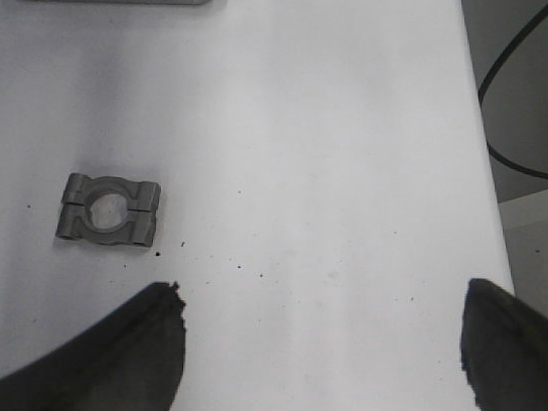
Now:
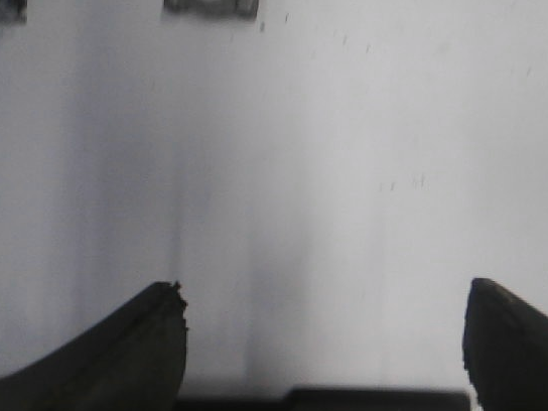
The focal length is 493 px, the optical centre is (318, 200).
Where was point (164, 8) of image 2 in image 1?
[56, 239]
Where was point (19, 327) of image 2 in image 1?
out of view
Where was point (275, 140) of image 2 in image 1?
hidden
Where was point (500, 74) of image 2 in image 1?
[385, 301]
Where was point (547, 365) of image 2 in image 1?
on the gripper
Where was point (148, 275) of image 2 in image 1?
out of view
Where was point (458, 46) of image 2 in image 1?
[346, 274]
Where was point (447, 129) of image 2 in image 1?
[338, 358]
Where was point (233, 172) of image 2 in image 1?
out of view
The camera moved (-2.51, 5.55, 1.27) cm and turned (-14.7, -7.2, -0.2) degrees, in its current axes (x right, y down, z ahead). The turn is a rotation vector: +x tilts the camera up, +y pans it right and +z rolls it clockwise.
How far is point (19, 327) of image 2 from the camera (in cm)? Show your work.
Same point in image 1: out of view, so can't triangulate
Estimated depth ~ 27.7 cm
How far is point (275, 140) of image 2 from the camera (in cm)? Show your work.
Same point in image 1: hidden, so can't triangulate
Estimated depth ~ 28.1 cm
